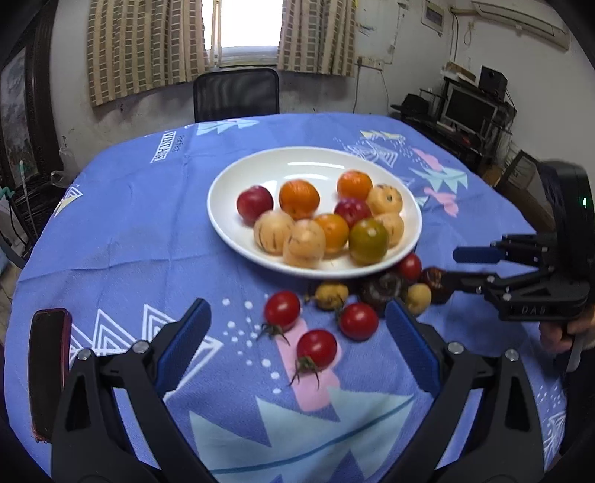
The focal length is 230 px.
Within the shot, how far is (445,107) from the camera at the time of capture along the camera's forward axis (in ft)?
4.36

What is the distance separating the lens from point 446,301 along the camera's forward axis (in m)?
0.19

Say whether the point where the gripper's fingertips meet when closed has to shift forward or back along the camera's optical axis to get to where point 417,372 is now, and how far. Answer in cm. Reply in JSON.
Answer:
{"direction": "back", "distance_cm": 6.1}

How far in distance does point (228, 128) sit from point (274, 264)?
1.432 ft

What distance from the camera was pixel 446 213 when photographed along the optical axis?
1.013ft

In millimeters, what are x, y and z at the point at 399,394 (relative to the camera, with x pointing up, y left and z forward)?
(-121, -78, 130)

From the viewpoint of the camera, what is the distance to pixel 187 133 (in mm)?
474

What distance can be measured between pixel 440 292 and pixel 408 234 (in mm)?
75

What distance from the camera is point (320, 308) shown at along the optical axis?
0.19m

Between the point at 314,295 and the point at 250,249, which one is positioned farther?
the point at 250,249

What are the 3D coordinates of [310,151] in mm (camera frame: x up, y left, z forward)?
(138, -21, 353)

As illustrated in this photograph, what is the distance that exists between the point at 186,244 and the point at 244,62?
1247mm

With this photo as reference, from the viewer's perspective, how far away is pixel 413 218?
9.69 inches

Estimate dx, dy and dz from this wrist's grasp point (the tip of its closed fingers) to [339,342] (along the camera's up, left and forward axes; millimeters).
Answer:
(-51, -34, 38)

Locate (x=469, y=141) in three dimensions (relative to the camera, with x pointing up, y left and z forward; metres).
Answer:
(0.559, -1.015, 0.974)

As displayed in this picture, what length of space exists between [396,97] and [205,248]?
5.774 ft

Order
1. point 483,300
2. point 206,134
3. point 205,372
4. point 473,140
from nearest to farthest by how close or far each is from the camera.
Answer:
point 205,372 < point 483,300 < point 206,134 < point 473,140

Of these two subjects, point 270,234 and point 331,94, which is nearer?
point 270,234

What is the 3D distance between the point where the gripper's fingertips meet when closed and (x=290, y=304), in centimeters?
4.3

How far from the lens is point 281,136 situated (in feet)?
1.54

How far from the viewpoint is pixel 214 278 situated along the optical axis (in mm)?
204

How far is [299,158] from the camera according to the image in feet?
1.14

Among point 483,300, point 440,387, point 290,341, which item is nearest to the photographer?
point 440,387

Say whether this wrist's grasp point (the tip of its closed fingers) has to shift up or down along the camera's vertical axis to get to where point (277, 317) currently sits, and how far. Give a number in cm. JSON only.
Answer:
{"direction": "down", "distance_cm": 2.7}

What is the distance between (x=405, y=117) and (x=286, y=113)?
839mm

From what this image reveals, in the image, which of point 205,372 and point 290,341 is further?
point 290,341

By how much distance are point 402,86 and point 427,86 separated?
26.5 cm
